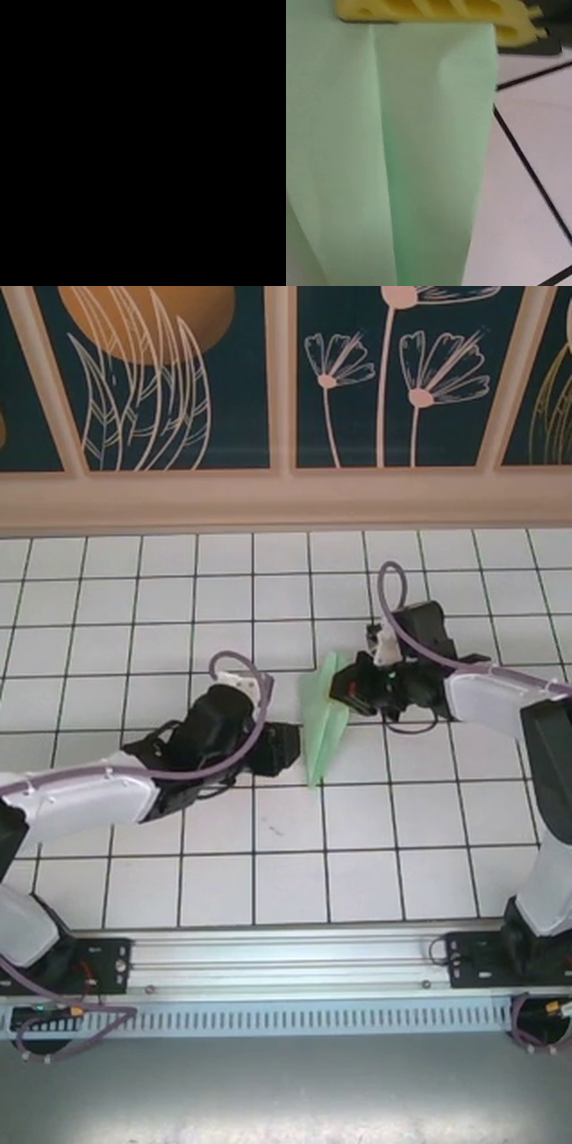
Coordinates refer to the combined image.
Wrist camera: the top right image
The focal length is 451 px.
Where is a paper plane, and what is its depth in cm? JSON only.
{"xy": [385, 210], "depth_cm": 13.5}
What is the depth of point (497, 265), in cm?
20.5
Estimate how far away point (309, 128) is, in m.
0.143
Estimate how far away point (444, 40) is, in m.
0.131
